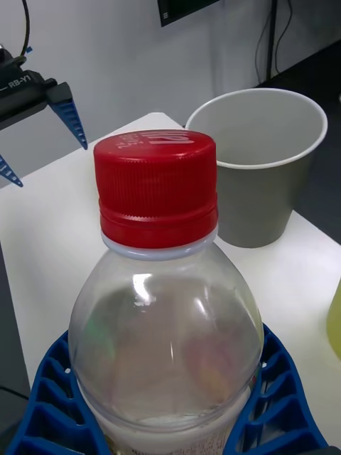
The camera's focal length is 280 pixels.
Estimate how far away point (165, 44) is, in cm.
169.3
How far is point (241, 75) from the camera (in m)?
2.179
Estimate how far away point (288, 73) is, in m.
2.419
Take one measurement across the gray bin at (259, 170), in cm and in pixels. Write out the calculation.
Actual size ≈ 25.4 cm
Edge pixels: (246, 89), (287, 223)
Size in pixels = √((287 − 246)² + (223 − 89)²) = 140 px
